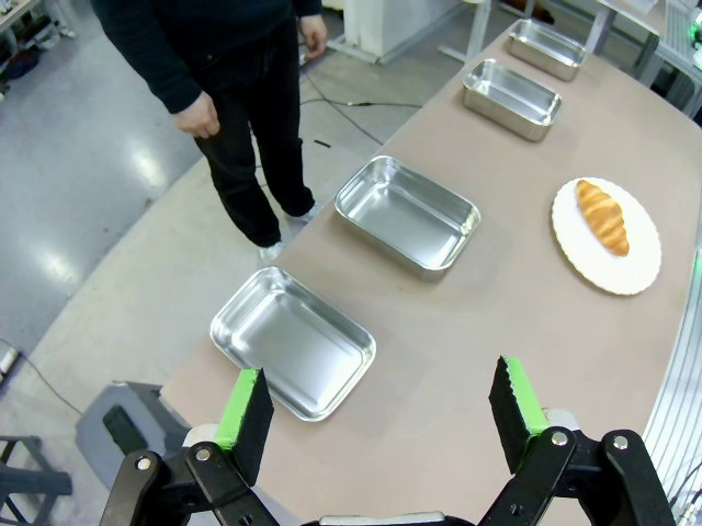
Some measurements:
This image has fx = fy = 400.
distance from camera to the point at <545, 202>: 23.9 inches
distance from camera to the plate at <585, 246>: 21.9 inches
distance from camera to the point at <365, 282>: 21.7 inches
